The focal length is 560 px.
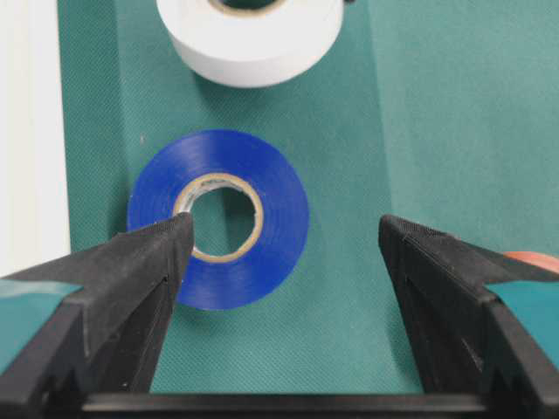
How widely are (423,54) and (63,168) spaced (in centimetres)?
16.5

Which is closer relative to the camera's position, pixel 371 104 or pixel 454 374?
pixel 454 374

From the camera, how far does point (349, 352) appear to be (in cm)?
23.7

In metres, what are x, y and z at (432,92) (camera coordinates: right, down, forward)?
(0.074, -0.051, 0.254)

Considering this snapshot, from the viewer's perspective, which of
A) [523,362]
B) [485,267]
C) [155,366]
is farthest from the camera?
[155,366]

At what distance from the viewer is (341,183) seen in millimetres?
248

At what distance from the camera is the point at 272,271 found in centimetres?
22.5

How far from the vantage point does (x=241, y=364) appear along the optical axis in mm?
237

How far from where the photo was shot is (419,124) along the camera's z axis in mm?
252

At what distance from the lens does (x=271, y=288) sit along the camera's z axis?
8.82 inches

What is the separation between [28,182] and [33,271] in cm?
15.4

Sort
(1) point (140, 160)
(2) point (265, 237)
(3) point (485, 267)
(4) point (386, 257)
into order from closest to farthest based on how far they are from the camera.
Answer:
(3) point (485, 267) < (4) point (386, 257) < (2) point (265, 237) < (1) point (140, 160)

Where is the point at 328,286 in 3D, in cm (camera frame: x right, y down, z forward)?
(2.5, 3.5, 24.1)

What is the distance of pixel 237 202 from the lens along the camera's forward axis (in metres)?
0.246

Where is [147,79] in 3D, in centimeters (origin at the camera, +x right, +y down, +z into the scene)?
(-5.7, -5.8, 25.5)

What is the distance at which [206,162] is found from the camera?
232mm

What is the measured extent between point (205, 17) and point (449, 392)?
16.6cm

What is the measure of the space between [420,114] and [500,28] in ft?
0.186

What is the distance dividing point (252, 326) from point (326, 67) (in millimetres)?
121

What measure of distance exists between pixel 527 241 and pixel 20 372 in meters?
0.217

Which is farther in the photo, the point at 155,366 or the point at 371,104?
the point at 371,104

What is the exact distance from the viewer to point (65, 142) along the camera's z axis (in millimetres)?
251

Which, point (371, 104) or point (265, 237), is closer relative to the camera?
point (265, 237)
